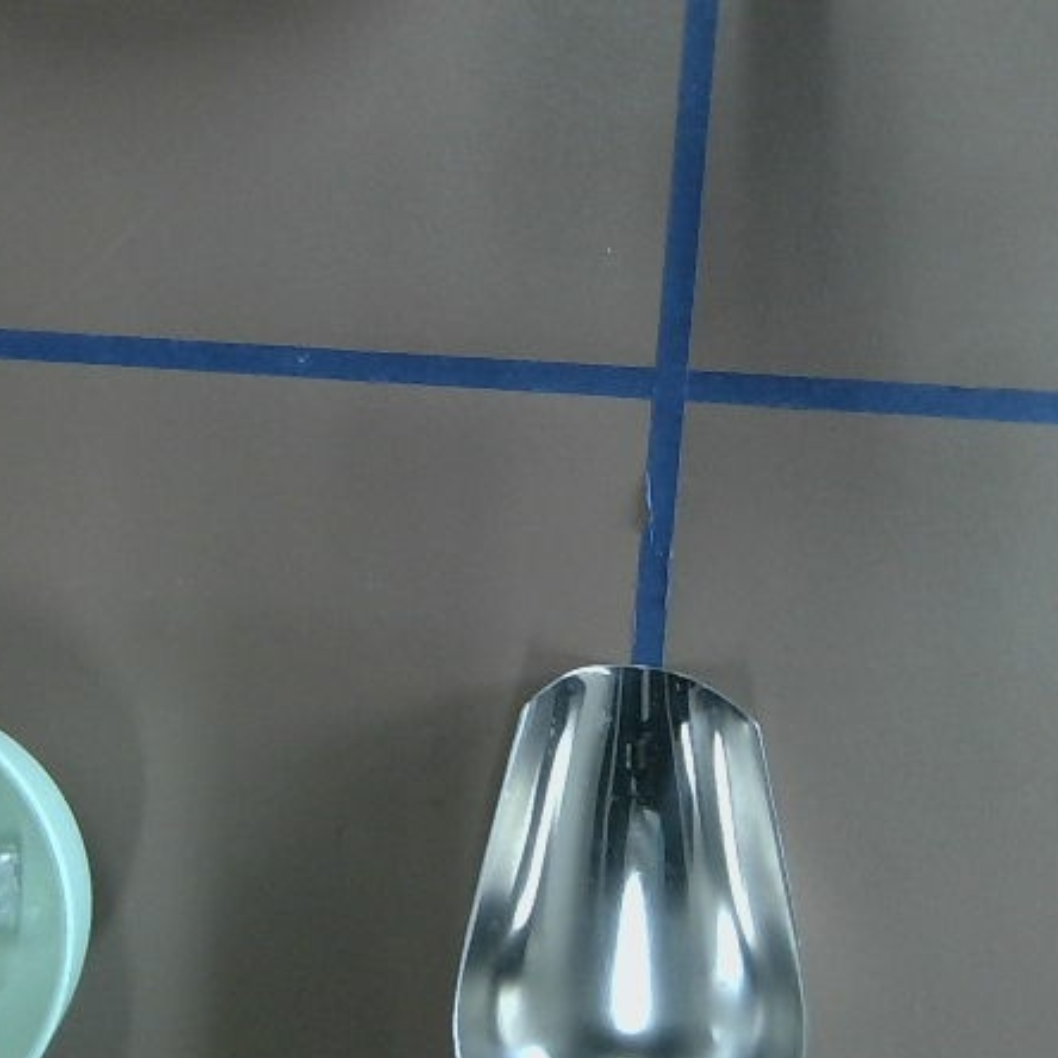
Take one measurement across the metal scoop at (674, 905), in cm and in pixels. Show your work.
Real size ≈ 9.1 cm
Edges: (475, 905), (789, 905)
Apparent size = 789 - 475 = 314 px
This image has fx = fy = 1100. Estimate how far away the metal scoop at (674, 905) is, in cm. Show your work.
Depth = focal length × real size / apparent size = 1100 × 9.1 / 314 = 31.9 cm
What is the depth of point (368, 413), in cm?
35.7
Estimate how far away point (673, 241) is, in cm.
34.9
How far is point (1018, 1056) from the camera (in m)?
0.33
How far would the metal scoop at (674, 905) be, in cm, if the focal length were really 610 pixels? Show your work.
Depth = focal length × real size / apparent size = 610 × 9.1 / 314 = 17.7 cm
